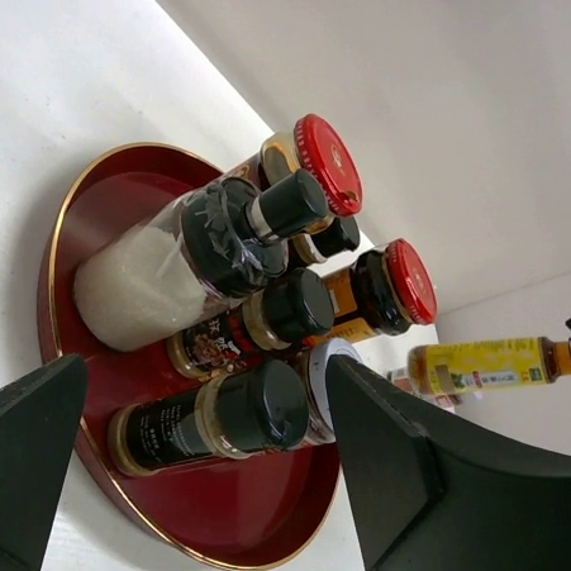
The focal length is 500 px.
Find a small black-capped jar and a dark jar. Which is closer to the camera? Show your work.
Small black-capped jar: at (238, 417), depth ≈ 21.2 cm
Dark jar: at (382, 294), depth ≈ 33.7 cm
Depths: 21.2 < 33.7
Answer: small black-capped jar
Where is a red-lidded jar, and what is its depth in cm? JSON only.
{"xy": [314, 148], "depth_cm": 27.4}
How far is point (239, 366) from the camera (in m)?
0.31
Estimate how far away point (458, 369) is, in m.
0.40
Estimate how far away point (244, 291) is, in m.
0.24
